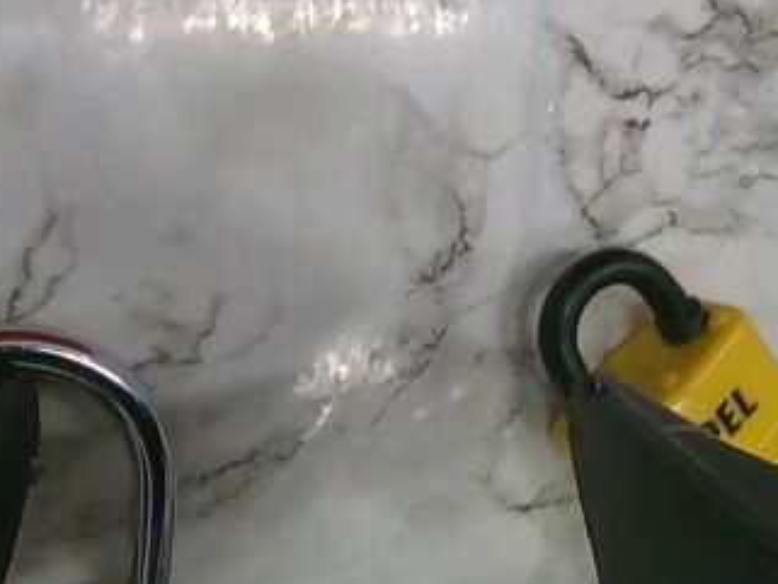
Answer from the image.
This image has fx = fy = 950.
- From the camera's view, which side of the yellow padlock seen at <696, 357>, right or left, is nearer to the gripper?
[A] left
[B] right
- A
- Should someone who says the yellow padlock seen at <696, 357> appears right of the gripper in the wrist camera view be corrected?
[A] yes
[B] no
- B
